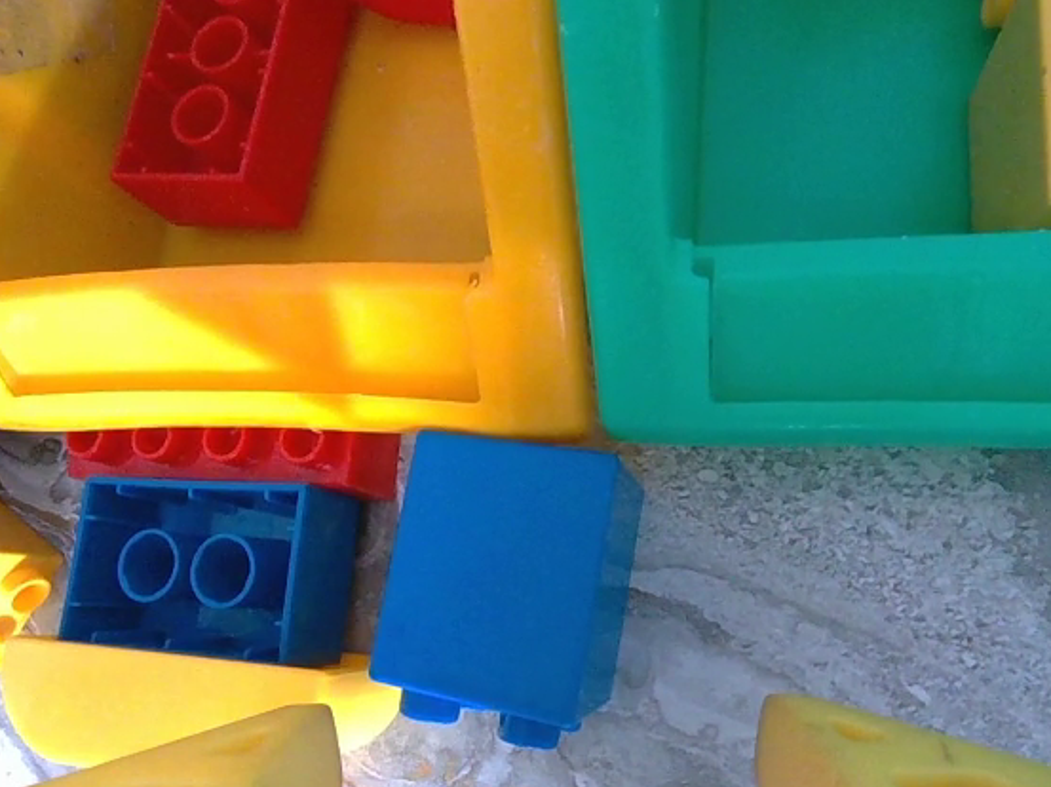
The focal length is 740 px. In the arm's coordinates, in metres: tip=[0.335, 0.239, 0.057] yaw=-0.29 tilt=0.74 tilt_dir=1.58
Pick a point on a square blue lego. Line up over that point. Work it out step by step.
Square blue lego: at (514, 548)
Spot straight below the gripper: (563, 730)
Offset right in the image: about -0.006 m
Offset up in the image: about 0.024 m
Image right, in the arm's axes = (cos(yaw), sin(yaw)) = (cos(-0.29), sin(-0.29)) = (0.958, -0.286)
Image up, in the arm's axes = (-sin(yaw), cos(yaw)) = (0.286, 0.958)
Move = offset right * image right + offset up * image up = -0.006 * (0.958, -0.286) + 0.024 * (0.286, 0.958) = (0.001, 0.025) m
New position = tip + move = (0.335, 0.239) + (0.001, 0.025) = (0.336, 0.264) m
Distance to move = sqrt(0.001^2 + 0.025^2) = 0.025 m
Lined up before moving (within 0.02 m)? 0.025 >= 0.02, so no
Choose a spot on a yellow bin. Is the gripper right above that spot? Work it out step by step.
Yellow bin: at (420, 303)
Spot straight below the gripper: (563, 730)
Offset right in the image: about -0.014 m
Offset up in the image: about 0.057 m
Image right, in the arm's axes = (cos(yaw), sin(yaw)) = (cos(-0.29), sin(-0.29)) = (0.958, -0.286)
Image up, in the arm's axes = (-sin(yaw), cos(yaw)) = (0.286, 0.958)
Move = offset right * image right + offset up * image up = -0.014 * (0.958, -0.286) + 0.057 * (0.286, 0.958) = (0.003, 0.059) m
New position = tip + move = (0.335, 0.239) + (0.003, 0.059) = (0.338, 0.298) m
Distance to move = sqrt(0.003^2 + 0.059^2) = 0.059 m
Lined up (within 0.02 m)? 0.059 >= 0.02, so no
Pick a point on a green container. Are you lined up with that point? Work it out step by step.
Green container: at (793, 287)
Spot straight below the gripper: (563, 730)
Offset right in the image: about 0.035 m
Offset up in the image: about 0.052 m
Image right, in the arm's axes = (cos(yaw), sin(yaw)) = (cos(-0.29), sin(-0.29)) = (0.958, -0.286)
Image up, in the arm's axes = (-sin(yaw), cos(yaw)) = (0.286, 0.958)
Move = offset right * image right + offset up * image up = 0.035 * (0.958, -0.286) + 0.052 * (0.286, 0.958) = (0.048, 0.040) m
New position = tip + move = (0.335, 0.239) + (0.048, 0.040) = (0.383, 0.279) m
Distance to move = sqrt(0.048^2 + 0.040^2) = 0.062 m
Lined up (within 0.02 m)? 0.062 >= 0.02, so no
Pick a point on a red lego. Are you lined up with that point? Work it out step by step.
Red lego: at (350, 462)
Spot straight below the gripper: (563, 730)
Offset right in the image: about -0.040 m
Offset up in the image: about 0.043 m
Image right, in the arm's axes = (cos(yaw), sin(yaw)) = (cos(-0.29), sin(-0.29)) = (0.958, -0.286)
Image up, in the arm's axes = (-sin(yaw), cos(yaw)) = (0.286, 0.958)
Move = offset right * image right + offset up * image up = -0.040 * (0.958, -0.286) + 0.043 * (0.286, 0.958) = (-0.026, 0.053) m
New position = tip + move = (0.335, 0.239) + (-0.026, 0.053) = (0.309, 0.292) m
Distance to move = sqrt((-0.026)^2 + 0.053^2) = 0.059 m
Lined up (within 0.02 m)? 0.059 >= 0.02, so no
